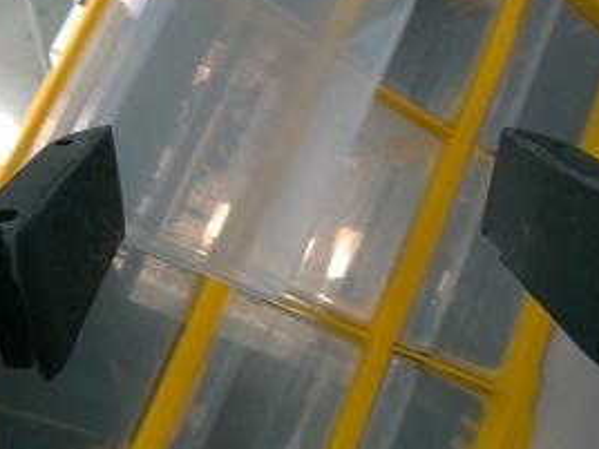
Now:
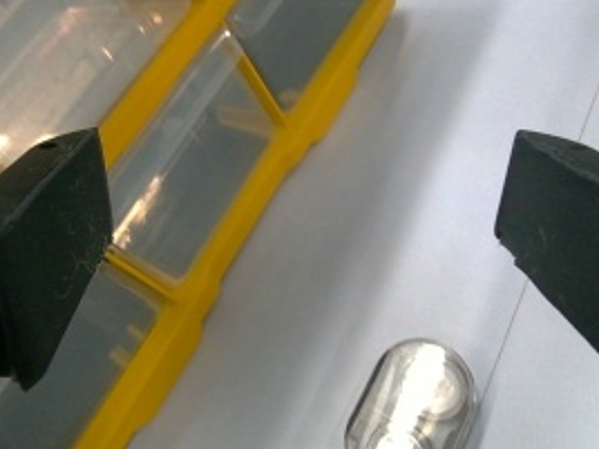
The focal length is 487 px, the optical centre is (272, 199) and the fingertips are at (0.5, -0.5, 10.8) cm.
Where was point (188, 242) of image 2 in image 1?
[494, 334]
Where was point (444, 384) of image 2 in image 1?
out of view
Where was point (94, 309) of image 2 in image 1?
[425, 403]
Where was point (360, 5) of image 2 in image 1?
out of view
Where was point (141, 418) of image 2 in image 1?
out of view
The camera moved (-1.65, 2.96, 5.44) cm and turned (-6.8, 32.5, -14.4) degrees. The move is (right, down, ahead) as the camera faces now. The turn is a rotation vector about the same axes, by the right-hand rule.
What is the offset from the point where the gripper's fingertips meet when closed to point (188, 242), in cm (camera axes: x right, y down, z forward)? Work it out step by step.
Match in image 1: (494, 334)
Lens distortion: small
Corrected for the turn = (494, 334) rotated by (6.8, -32.5, 14.4) degrees = (175, 279)
Parallax in y = 279 − 242 = 37 px
Pixels from centre = 279 − 199 = 80 px
Depth = (focal length × move down − pixels from centre × move ahead) / parallax = (487 × 2.96 − 80 × 5.44) / 37 = (1441.52 − 435.2) / 37 = 1006.32 / 37 = 27.2 cm
Right of the camera = (x − centre x) × depth / focal length = (188 − 272) × 27.2 / 487 = -4.7 cm
Down from the camera = (y − centre y) × depth / focal length = (242 − 199) × 27.2 / 487 = 2.4 cm
Offset = (right, down, depth) − fingertips = (-4.7, 2.4, 27.2) − (0.5, -0.5, 10.8) = (-5.2, 2.9, 16.4) cm
Between the fingers? no
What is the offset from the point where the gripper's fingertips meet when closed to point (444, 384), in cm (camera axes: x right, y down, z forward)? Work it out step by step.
Match in image 1: out of view, so can't triangulate
Depth by eye ≈ 19.2 cm
Right of the camera = (x − centre x) × depth / focal length = (444 − 272) × 19.2 / 487 = 6.8 cm
Down from the camera = (y − centre y) × depth / focal length = (384 − 199) × 19.2 / 487 = 7.3 cm
Offset = (right, down, depth) − fingertips = (6.8, 7.3, 19.2) − (0.5, -0.5, 10.8) = (6.3, 7.8, 8.4) cm
Between the fingers? no
